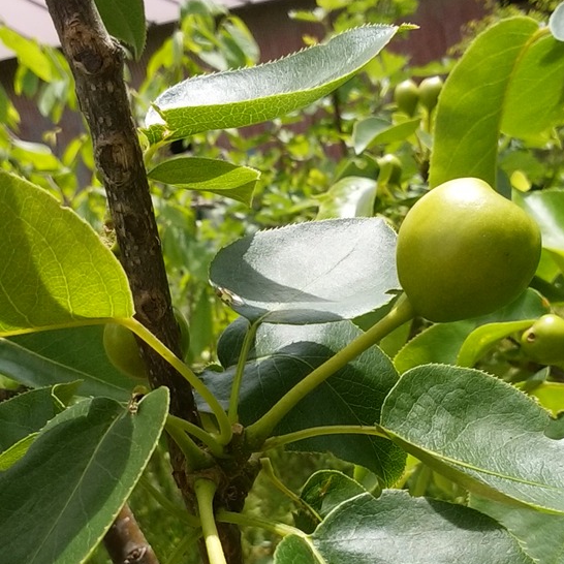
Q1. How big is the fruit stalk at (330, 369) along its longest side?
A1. 0.046 m

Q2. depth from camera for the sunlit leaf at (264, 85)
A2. 0.239 m

